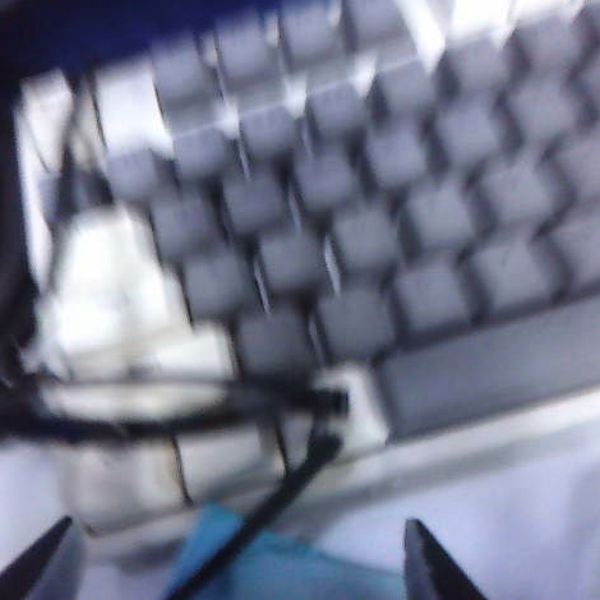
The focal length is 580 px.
For this frame, decide whether the end effector is aligned with the keyboard @ (439, 229) to within 2.5 cm.
[a] No
[b] Yes
-> a
The keyboard @ (439, 229) is how far from the camera?
[a] 23.5 cm
[b] 13.7 cm
-> b
